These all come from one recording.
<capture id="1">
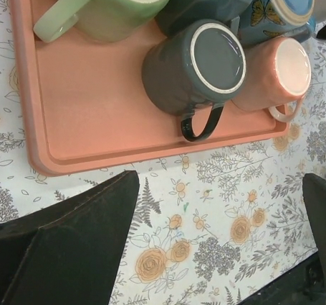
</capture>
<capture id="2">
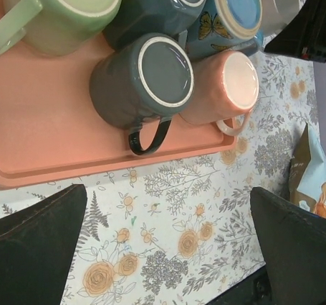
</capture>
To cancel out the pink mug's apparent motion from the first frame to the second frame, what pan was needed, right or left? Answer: Left
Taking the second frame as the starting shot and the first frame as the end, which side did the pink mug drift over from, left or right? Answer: Left
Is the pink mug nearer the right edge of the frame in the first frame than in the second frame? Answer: Yes
